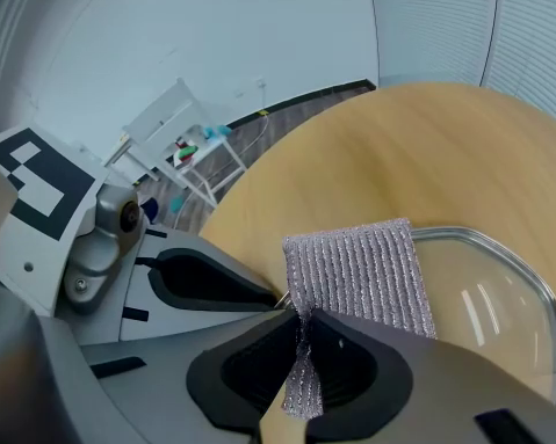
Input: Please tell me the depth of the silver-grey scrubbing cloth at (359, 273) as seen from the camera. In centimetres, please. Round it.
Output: Somewhere near 11 centimetres.
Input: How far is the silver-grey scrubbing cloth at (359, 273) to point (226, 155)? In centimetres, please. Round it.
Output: roughly 184 centimetres
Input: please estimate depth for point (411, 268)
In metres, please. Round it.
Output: About 0.10 metres.
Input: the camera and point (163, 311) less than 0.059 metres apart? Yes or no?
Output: no
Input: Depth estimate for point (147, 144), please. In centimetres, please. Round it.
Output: Roughly 85 centimetres.
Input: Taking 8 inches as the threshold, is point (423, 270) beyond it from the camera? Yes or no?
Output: no
